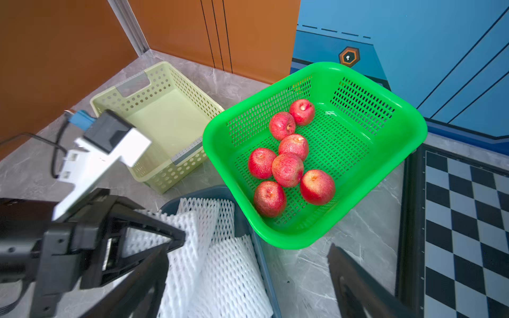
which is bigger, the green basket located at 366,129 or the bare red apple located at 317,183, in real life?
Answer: the green basket
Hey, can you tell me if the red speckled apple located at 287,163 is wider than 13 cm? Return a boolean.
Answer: false
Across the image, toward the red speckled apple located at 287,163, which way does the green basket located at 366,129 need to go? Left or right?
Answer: left
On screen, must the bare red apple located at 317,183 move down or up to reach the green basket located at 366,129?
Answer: up
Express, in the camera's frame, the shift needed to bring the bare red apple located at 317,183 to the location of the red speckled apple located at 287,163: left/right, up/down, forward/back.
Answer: 5.1 cm left, then 3.2 cm up, then 0.6 cm forward
